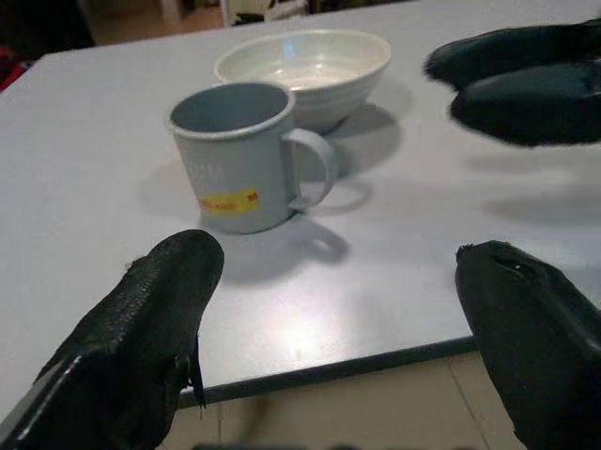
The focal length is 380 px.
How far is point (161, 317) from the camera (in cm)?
6.7
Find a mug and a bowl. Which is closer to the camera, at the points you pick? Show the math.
Mug: pixel (235, 131), depth ~ 20.5 cm
Bowl: pixel (332, 67), depth ~ 38.0 cm
Compare the depths: 20.5 < 38.0
Closer to the camera: mug
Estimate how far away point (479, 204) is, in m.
0.262
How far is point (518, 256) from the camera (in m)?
0.080
